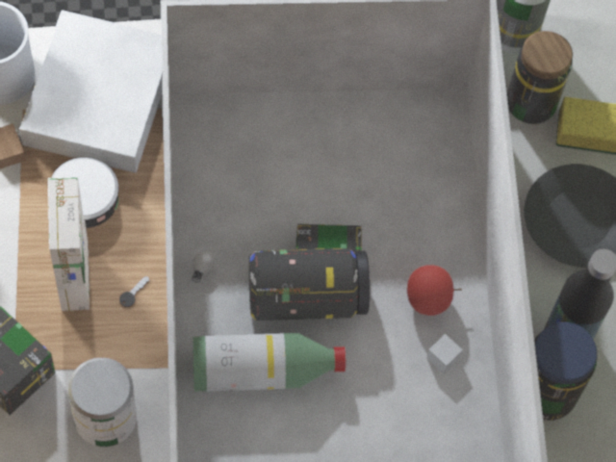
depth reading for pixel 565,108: 2.30 meters
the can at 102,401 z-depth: 2.03 meters
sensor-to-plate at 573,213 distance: 2.28 meters
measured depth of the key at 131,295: 2.20 meters
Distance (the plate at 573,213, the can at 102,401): 0.66 meters
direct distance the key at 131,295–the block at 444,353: 0.39 meters
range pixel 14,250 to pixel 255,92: 0.37 meters
